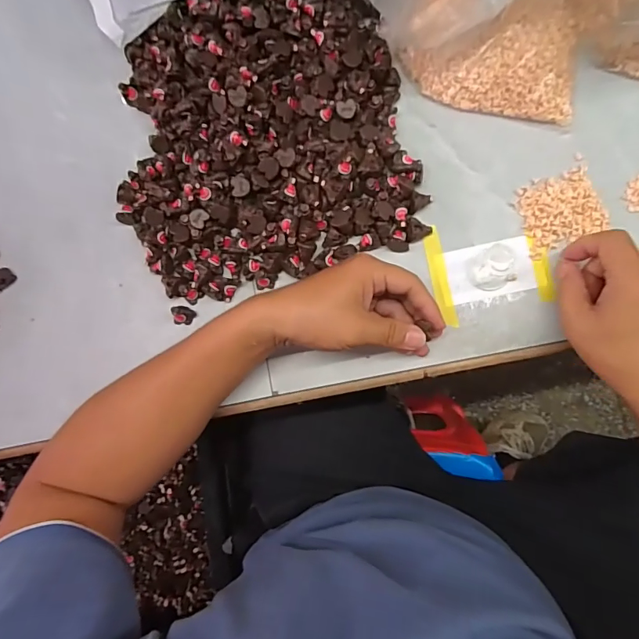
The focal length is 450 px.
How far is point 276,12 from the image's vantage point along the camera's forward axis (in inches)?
17.00

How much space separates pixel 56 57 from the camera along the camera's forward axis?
0.475m

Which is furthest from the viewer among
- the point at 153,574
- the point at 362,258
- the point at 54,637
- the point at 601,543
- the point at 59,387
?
the point at 153,574

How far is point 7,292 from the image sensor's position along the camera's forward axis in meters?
0.455

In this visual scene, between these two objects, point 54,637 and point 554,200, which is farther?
point 554,200

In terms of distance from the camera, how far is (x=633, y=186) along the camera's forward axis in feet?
1.329

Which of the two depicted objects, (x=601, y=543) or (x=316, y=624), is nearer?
(x=316, y=624)

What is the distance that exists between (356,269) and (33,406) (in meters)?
0.354

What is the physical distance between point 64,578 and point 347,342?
9.52 inches

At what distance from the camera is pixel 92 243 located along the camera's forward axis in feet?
1.511

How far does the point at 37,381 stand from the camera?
0.452 m

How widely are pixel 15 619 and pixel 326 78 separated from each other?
0.467m

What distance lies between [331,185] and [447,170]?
0.363ft

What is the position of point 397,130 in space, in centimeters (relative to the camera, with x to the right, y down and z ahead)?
(7.5, -18.2, 43.1)

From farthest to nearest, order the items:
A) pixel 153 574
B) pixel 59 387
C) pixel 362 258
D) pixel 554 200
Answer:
pixel 153 574 > pixel 59 387 > pixel 554 200 > pixel 362 258

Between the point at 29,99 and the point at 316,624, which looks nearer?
the point at 316,624

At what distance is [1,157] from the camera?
18.50 inches

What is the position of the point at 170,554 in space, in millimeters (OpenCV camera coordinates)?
(-214, 337, 643)

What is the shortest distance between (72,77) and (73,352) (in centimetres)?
29.2

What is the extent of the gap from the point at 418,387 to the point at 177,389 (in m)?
0.827

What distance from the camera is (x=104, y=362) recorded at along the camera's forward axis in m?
0.448

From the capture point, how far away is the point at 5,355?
453 millimetres

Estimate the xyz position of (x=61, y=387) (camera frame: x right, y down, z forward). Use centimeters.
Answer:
(-25.8, 6.8, 44.9)
